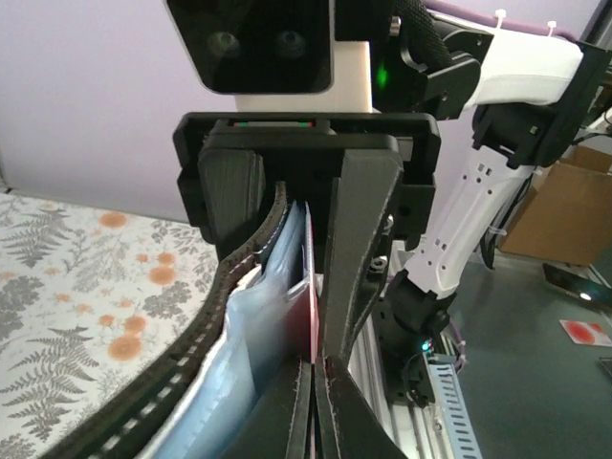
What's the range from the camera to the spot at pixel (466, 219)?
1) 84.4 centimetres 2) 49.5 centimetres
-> 2) 49.5 centimetres
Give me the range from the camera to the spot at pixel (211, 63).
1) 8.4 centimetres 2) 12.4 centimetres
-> 2) 12.4 centimetres
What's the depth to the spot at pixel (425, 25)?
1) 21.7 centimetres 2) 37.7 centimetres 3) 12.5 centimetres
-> 1) 21.7 centimetres
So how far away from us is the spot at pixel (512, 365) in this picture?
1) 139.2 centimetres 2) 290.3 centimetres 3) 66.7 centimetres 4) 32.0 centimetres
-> 3) 66.7 centimetres
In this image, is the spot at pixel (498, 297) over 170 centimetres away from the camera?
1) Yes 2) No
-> 2) No
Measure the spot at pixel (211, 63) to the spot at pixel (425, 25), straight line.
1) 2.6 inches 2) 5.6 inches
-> 2) 5.6 inches
